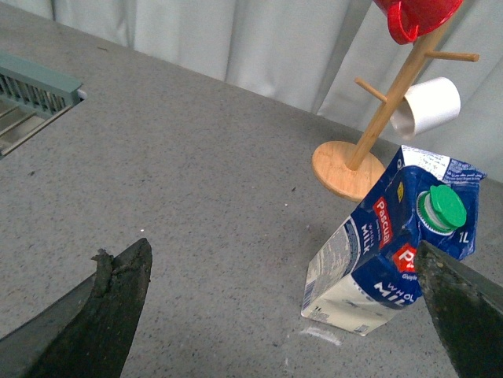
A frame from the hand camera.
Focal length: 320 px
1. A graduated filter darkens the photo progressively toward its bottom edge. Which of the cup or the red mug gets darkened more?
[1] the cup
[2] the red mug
[1]
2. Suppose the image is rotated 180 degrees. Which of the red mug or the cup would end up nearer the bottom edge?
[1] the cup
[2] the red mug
[2]
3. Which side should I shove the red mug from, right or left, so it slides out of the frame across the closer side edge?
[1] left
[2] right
[1]
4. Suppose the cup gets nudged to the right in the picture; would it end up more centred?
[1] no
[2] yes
[1]
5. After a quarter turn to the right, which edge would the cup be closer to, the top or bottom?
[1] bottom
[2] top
[1]
